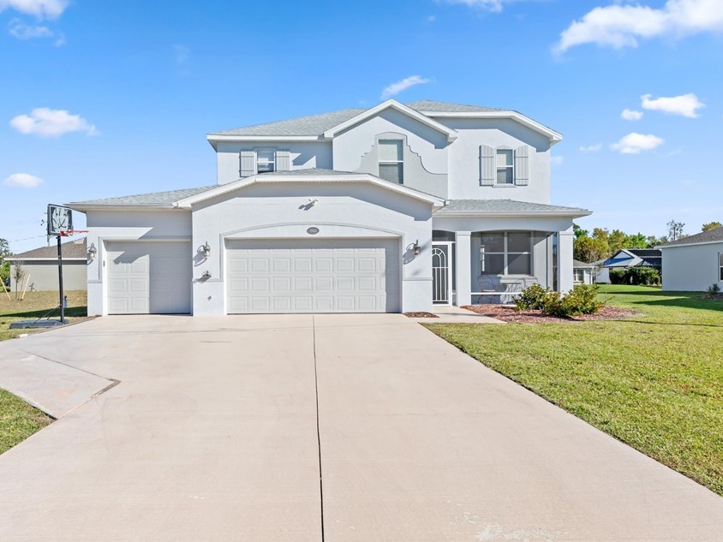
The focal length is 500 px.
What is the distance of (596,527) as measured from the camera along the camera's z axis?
11.1 ft

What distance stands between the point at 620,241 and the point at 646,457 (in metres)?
72.7

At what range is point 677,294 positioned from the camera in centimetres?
2716

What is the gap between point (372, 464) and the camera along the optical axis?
434cm

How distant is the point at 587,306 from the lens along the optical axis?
47.9 feet

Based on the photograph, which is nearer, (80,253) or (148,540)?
(148,540)

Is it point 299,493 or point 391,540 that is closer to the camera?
point 391,540

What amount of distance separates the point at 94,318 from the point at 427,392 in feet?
39.9

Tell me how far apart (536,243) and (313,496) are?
17.8 meters

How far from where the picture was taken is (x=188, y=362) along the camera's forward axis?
846cm

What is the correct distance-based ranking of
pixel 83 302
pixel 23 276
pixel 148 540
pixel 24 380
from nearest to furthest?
pixel 148 540 → pixel 24 380 → pixel 83 302 → pixel 23 276

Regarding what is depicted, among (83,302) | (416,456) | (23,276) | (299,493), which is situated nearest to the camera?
(299,493)

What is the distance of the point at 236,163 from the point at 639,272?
121ft

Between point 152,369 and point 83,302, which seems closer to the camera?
point 152,369

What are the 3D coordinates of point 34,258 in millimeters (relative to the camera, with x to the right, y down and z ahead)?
(-27091, -1062, 39855)

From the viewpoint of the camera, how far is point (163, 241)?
1539cm

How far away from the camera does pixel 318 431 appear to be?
5.14 m

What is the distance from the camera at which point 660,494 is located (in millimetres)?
3832

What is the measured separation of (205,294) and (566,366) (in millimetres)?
10511

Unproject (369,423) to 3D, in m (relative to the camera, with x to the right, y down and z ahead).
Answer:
(0.08, 1.67, 5.42)

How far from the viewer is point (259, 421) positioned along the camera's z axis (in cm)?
543

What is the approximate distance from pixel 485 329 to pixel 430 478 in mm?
8220

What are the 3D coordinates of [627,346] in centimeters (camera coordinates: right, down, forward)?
(508, 145, 982)
